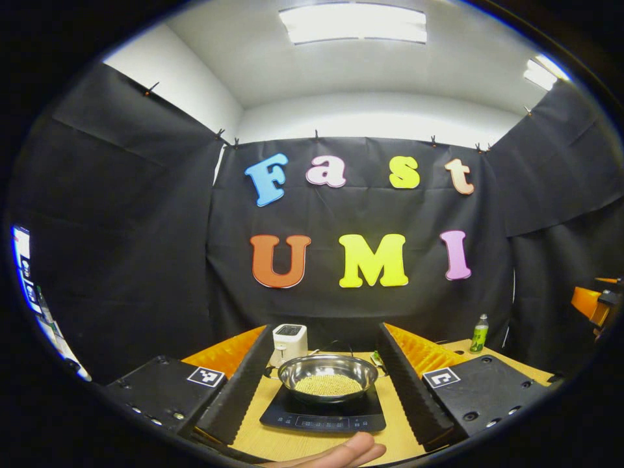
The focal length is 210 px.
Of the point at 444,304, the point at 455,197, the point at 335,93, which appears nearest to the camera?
the point at 444,304

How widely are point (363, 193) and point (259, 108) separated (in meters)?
2.213

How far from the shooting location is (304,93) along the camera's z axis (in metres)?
2.152

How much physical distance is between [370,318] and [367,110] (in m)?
2.121

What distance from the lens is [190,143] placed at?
986 millimetres

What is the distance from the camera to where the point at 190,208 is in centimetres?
97.8

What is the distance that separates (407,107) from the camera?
1.666 meters

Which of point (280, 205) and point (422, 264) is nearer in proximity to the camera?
point (422, 264)

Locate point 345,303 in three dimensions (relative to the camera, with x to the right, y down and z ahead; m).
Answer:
(0.156, 0.381, 0.936)

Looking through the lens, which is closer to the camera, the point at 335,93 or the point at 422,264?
the point at 422,264

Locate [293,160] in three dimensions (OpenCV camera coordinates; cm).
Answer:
(-12.2, -51.3, 121.4)

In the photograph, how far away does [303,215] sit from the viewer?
43.10 inches

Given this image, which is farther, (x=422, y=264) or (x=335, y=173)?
(x=335, y=173)

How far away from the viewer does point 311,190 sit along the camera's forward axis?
1.135m

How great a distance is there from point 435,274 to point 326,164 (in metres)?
0.929

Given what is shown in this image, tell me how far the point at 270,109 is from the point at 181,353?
2.818 metres

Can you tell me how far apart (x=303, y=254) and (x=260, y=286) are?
28.7 cm

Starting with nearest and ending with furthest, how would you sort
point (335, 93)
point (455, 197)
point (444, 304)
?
point (444, 304), point (455, 197), point (335, 93)

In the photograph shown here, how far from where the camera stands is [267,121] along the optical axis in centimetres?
204.2

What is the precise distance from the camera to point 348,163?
3.835ft

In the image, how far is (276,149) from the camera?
125.6 centimetres

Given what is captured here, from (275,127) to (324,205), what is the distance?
1495 mm

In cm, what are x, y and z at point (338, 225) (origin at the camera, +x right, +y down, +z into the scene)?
(13.8, -4.7, 105.6)
